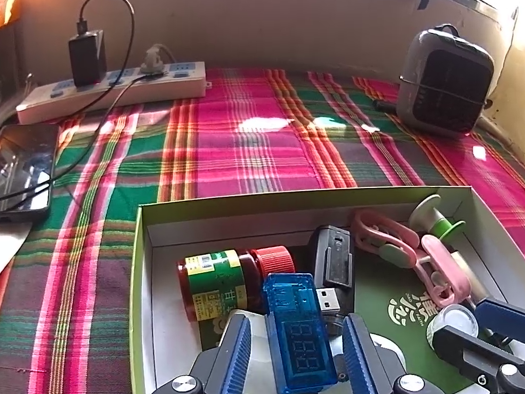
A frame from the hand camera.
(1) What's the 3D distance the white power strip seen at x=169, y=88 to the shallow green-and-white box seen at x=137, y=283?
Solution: 27.7 cm
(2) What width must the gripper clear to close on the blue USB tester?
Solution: 2.4 cm
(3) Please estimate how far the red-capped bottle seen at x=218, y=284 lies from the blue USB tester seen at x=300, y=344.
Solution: 4.6 cm
